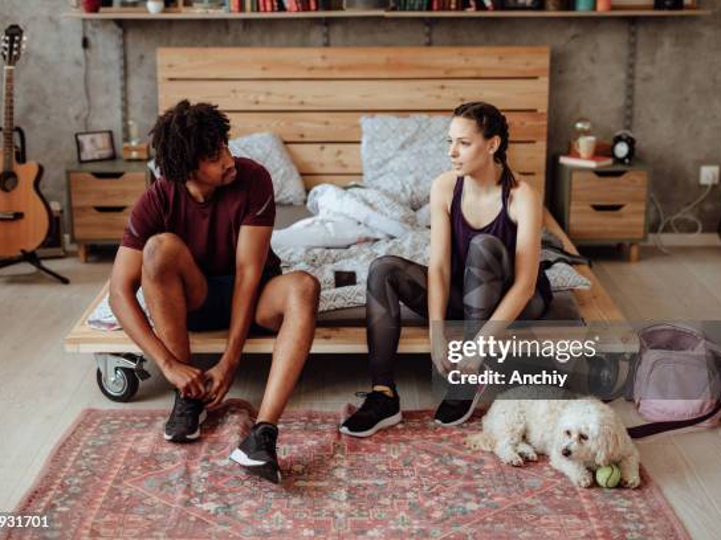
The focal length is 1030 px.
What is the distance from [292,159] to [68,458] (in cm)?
232

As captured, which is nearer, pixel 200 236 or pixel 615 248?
pixel 200 236

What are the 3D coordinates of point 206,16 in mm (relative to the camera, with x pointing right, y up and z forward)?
(-669, 1100, 4480)

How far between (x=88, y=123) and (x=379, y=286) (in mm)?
2406

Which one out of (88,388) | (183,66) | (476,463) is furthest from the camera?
(183,66)

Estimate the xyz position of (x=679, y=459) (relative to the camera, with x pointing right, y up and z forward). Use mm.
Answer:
(828, -494, 2687)

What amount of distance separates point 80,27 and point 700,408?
10.6 ft

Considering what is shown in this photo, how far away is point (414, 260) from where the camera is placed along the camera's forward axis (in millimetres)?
3510

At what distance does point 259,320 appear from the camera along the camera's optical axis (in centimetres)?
294

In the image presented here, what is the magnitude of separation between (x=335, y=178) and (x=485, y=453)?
228 cm

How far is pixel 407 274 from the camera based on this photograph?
2.94 meters

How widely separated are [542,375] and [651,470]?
45 centimetres

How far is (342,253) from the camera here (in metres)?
3.63

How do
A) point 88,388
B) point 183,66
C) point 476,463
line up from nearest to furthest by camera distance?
point 476,463 < point 88,388 < point 183,66

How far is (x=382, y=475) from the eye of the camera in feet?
8.48

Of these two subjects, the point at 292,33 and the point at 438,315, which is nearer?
the point at 438,315

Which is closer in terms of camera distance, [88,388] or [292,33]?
[88,388]

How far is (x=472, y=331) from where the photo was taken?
9.32ft

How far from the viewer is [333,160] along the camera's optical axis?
472cm

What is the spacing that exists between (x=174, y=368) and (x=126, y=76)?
240 centimetres

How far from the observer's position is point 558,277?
3282 millimetres

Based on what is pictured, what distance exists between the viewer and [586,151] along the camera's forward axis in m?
4.60

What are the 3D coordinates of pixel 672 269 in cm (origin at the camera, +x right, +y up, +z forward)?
(136, 0, 451)
